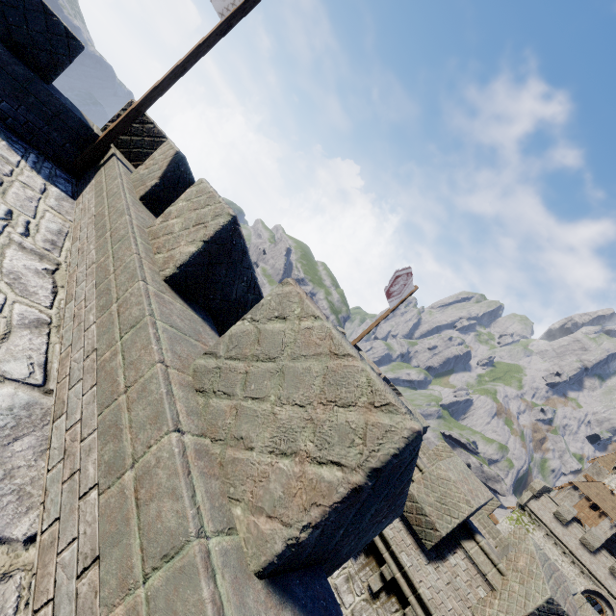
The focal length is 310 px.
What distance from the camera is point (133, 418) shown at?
180cm

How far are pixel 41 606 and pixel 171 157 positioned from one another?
5.26 metres

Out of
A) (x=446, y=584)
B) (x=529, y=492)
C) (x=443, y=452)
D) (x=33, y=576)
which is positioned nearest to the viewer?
(x=33, y=576)

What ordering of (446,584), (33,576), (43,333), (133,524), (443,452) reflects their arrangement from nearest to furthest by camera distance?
(133,524)
(33,576)
(43,333)
(446,584)
(443,452)

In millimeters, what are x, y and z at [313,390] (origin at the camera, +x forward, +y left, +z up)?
(1636, -28, -437)

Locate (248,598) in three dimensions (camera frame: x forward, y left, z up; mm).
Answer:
(1248, 240, -1176)

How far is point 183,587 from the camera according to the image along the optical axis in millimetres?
1172

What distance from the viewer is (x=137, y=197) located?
4.78m

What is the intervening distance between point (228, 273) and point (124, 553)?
248cm

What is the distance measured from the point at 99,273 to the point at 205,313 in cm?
113

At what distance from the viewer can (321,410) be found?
1.56 m

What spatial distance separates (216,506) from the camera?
1464 millimetres

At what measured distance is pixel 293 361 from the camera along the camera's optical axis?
1.79 metres

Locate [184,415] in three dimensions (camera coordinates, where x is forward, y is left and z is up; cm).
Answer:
(178, 71, -62)

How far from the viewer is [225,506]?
1515mm

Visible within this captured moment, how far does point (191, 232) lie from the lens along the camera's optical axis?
3.27 m

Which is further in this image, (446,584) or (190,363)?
(446,584)

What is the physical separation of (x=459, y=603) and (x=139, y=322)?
10.4m

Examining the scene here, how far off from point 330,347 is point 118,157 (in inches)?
262

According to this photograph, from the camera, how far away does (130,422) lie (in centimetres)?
180

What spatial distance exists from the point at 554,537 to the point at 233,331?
5353cm

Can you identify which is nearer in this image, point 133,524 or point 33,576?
point 133,524

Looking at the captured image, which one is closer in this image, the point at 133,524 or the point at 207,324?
the point at 133,524
